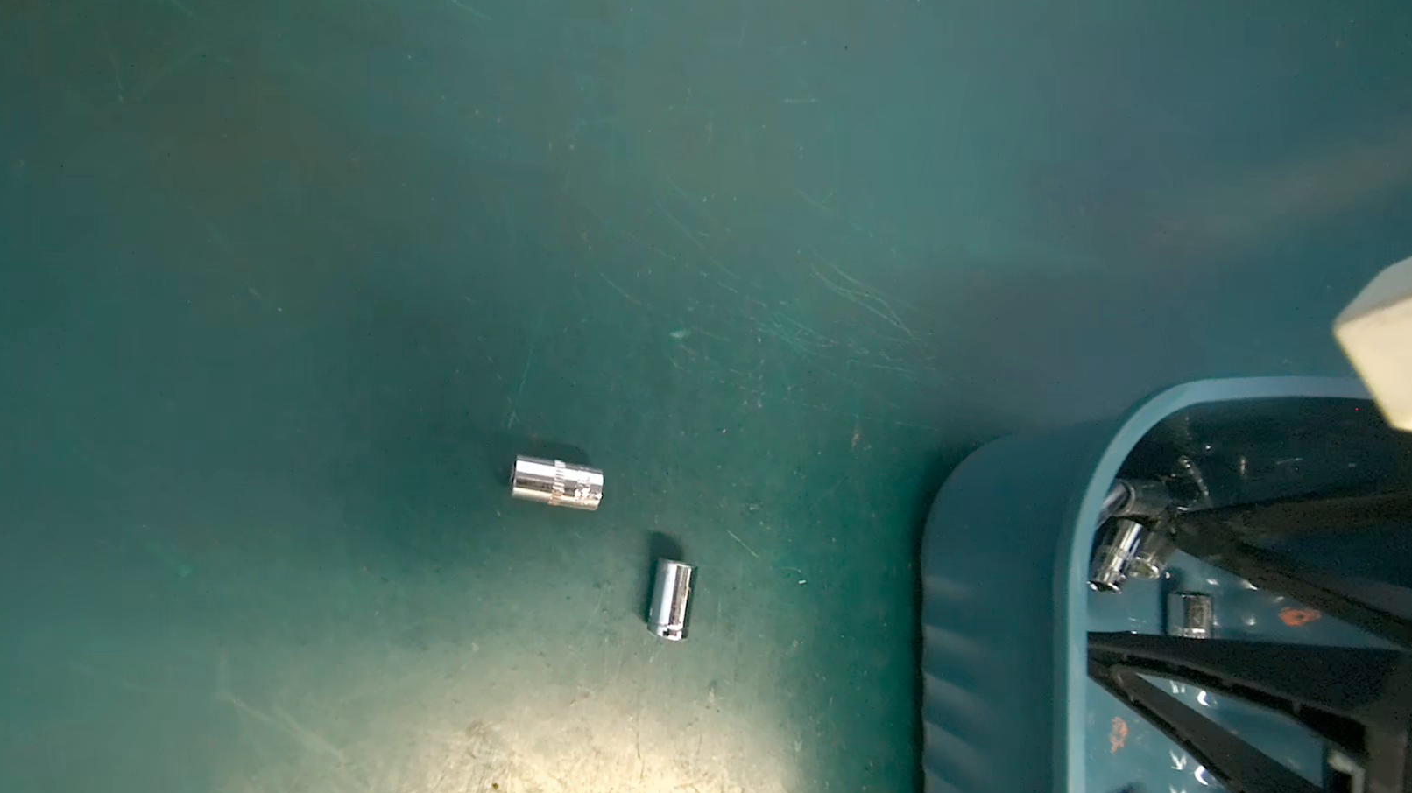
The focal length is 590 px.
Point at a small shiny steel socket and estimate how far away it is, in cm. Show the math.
Location: (553, 482)
Endpoints: (511, 477), (602, 489)
Size in pixels = sqrt((602 - 511)**2 + (489 - 477)**2) = 92 px
Actual size ~ 2.5 cm
Distance from the camera = focal length * actual size / size in pixels = 590 * 2.5 / 92 = 16.0 cm
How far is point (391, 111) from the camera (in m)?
0.156
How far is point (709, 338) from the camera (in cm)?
18.0
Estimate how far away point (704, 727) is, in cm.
18.2
